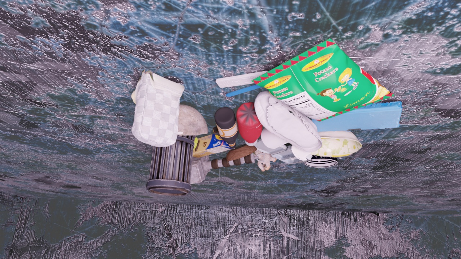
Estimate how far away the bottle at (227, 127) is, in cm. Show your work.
Edge pixels: (223, 107), (232, 148)
Physical size ≈ 12.9 cm
Apparent size = √((232 − 223)² + (148 − 107)²) = 42 px
Focal length ≈ 330 px
Distance from the camera = focal length × physical size ÷ apparent size = 330 × 12.9 ÷ 42 = 101.4 cm
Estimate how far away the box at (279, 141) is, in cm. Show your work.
Edge pixels: (261, 134), (310, 159)
Physical size ≈ 17.1 cm
Apparent size = √((310 − 261)² + (159 − 134)²) = 55 px
Distance from the camera = focal length × physical size ÷ apparent size = 330 × 17.1 ÷ 55 = 102.6 cm
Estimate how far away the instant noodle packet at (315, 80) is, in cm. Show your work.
Edge pixels: (253, 80), (392, 95)
Physical size ≈ 30.4 cm
Apparent size = √((392 − 253)² + (95 − 80)²) = 140 px
Distance from the camera = focal length × physical size ÷ apparent size = 330 × 30.4 ÷ 140 = 71.7 cm
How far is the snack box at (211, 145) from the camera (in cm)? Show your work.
Edge pixels: (194, 157), (233, 147)
Physical size ≈ 14.6 cm
Apparent size = √((233 − 194)² + (157 − 147)²) = 40 px
Distance from the camera = focal length × physical size ÷ apparent size = 330 × 14.6 ÷ 40 = 120.5 cm
